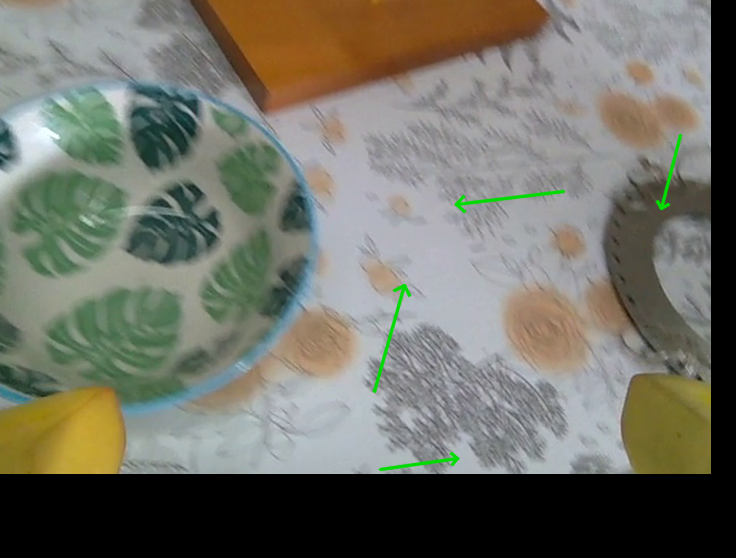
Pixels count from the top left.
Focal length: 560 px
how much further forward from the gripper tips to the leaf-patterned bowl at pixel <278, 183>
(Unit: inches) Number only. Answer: 4.8
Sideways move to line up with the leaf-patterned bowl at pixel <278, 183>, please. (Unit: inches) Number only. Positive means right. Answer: -1.3
